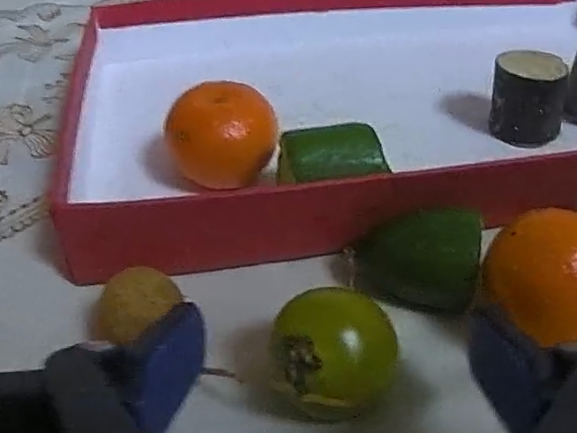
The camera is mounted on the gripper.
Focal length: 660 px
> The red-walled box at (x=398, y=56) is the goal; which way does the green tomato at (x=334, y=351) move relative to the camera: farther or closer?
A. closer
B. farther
B
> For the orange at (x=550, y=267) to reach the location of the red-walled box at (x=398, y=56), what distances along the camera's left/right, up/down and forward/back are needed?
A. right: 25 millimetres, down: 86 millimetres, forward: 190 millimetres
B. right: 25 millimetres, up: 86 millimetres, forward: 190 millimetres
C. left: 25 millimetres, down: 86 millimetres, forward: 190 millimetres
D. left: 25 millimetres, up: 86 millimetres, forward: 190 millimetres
D
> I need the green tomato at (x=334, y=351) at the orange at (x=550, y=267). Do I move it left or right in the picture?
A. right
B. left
A
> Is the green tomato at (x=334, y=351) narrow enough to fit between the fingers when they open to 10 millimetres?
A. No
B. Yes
A
